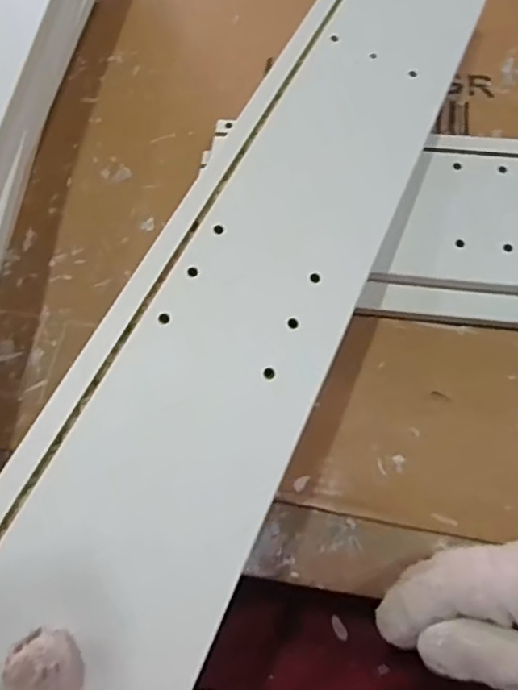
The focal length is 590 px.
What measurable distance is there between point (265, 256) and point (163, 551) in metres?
0.161

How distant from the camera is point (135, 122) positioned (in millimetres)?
475

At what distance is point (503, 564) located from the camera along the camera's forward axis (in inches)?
12.16

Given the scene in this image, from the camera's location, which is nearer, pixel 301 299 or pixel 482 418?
pixel 301 299

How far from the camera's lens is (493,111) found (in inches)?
18.13

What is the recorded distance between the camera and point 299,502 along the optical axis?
38.6 centimetres

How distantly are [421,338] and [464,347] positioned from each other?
0.093 ft

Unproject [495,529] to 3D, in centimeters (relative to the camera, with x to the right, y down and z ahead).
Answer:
(13.7, 10.2, 37.7)

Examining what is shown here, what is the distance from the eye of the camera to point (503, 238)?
404 mm

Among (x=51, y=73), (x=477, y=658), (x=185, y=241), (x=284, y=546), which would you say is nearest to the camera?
(x=477, y=658)

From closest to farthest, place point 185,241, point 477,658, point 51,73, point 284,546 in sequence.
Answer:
point 477,658, point 185,241, point 284,546, point 51,73

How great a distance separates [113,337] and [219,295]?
0.062 metres

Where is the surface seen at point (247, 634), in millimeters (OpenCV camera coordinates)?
(-8, 184, 438)

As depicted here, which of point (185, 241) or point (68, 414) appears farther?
point (185, 241)

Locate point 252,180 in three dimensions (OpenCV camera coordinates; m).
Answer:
(-0.004, -0.105, 0.364)

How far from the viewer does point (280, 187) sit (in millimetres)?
367

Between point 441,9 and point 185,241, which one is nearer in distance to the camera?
point 185,241

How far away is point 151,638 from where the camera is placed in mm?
289

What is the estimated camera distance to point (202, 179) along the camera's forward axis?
1.186 feet

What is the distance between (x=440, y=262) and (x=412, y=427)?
0.109m

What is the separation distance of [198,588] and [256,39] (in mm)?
435

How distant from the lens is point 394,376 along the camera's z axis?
0.403 m

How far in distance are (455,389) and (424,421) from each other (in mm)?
30
